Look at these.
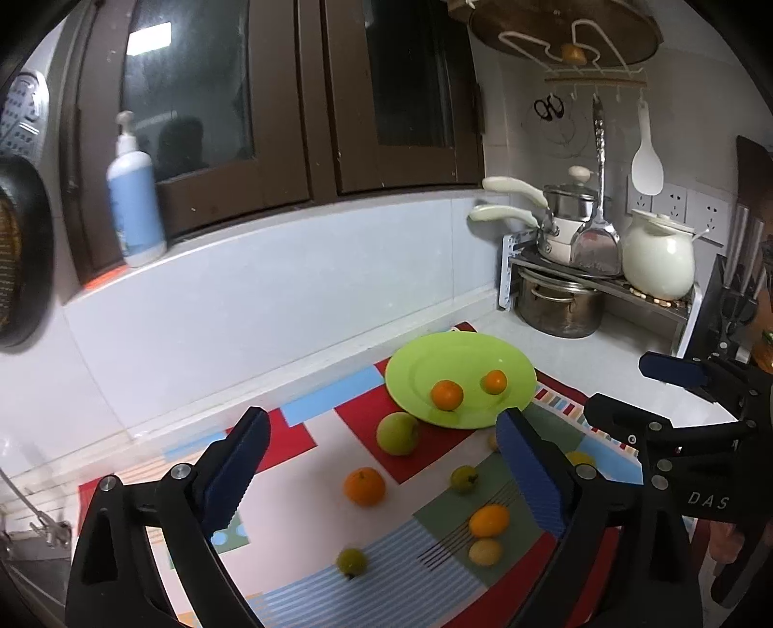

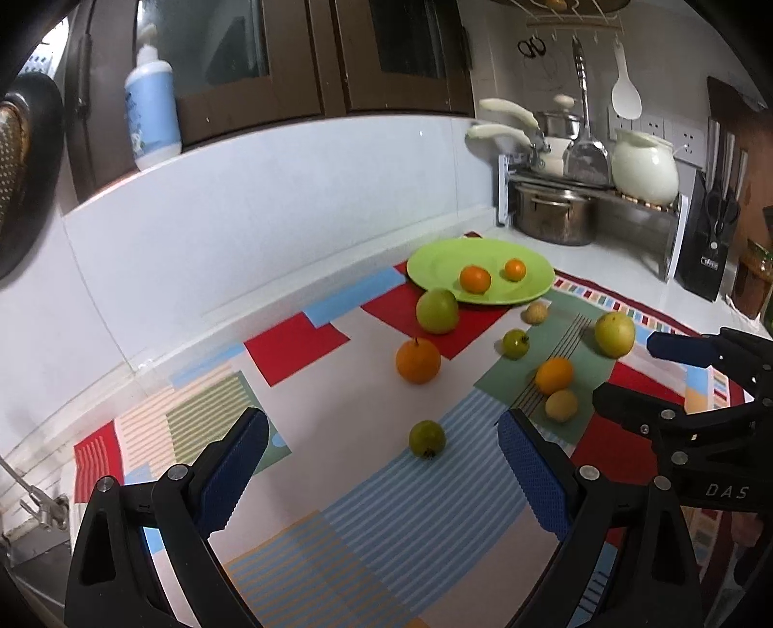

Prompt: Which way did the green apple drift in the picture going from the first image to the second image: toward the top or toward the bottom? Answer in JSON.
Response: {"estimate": "toward the top"}

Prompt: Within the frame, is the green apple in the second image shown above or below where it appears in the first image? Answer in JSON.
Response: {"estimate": "above"}

